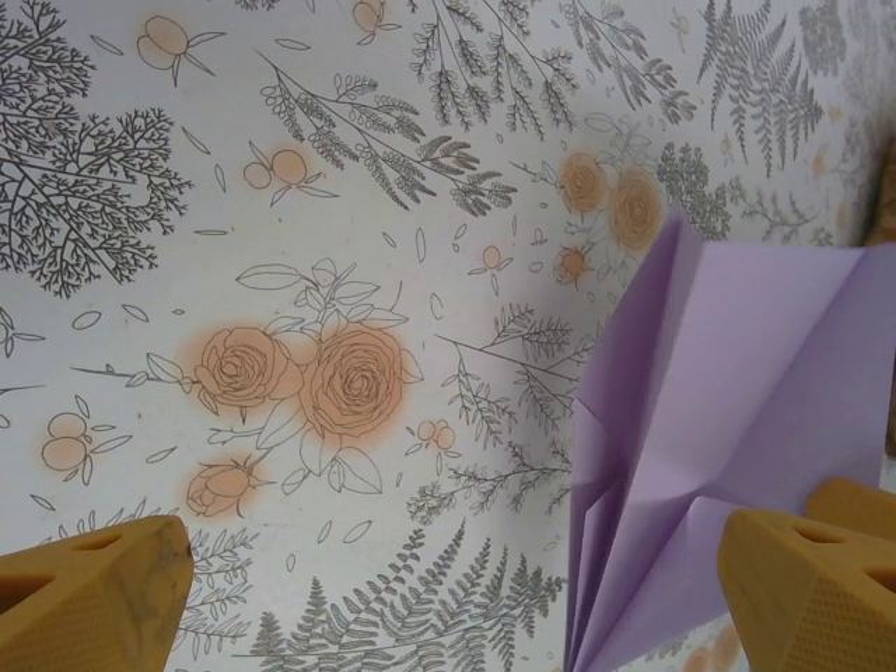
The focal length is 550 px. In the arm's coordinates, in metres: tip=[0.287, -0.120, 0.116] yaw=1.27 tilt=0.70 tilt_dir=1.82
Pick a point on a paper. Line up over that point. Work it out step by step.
Paper: pixel (735, 388)
Where the gripper would land: (262, 417)
Error right in the picture ~ 0.139 m
Error up in the picture ~ 0.004 m
Picture right, in the arm's axes = (cos(yaw), sin(yaw)) = (cos(1.27), sin(1.27)) = (0.296, 0.955)
Picture up, in the arm's axes = (-sin(yaw), cos(yaw)) = (-0.955, 0.296)
Move = error right * picture right + error up * picture up = 0.139 * (0.296, 0.955) + 0.004 * (-0.955, 0.296) = (0.037, 0.134) m
Goal = tip + move = (0.287, -0.120) + (0.037, 0.134) = (0.324, 0.014) m
Length of the move = sqrt(0.037**2 + 0.134**2) = 0.139 m
Lined up to begin with (within 0.02 m)? 0.139 >= 0.02, so no
